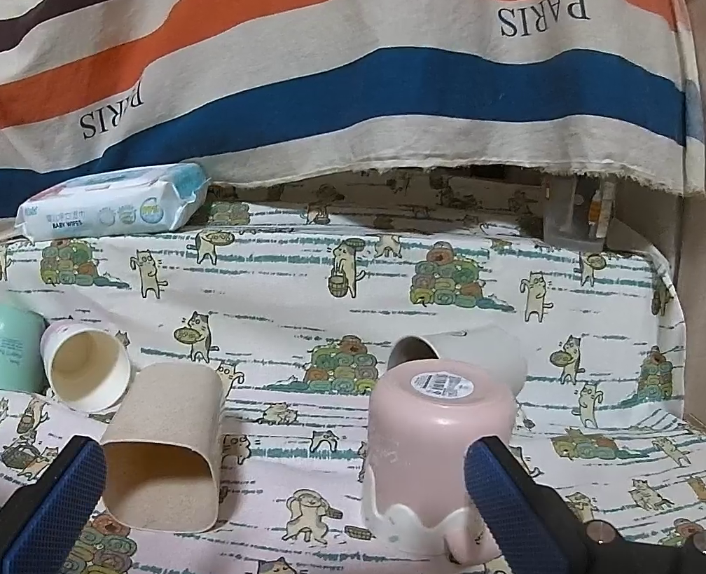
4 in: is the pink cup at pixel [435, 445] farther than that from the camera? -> Yep
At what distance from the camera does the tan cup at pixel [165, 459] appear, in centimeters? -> Somewhere near 23.7 cm.
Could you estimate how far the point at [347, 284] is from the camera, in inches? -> Maybe 16.0 in.
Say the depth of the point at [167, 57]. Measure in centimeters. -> Roughly 40.7 cm.
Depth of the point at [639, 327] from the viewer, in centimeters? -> Roughly 42.2 cm from the viewpoint.
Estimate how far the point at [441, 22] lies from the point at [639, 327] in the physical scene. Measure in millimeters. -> Estimated: 387 mm.
